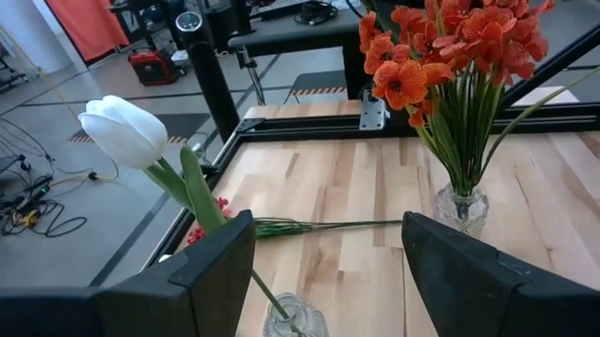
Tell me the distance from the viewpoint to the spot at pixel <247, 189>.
591 millimetres, roughly.
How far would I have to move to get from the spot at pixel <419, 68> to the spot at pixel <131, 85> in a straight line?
approx 4384 millimetres
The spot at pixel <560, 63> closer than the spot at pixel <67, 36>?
yep
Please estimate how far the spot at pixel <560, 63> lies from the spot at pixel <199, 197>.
They're about 592 millimetres apart.
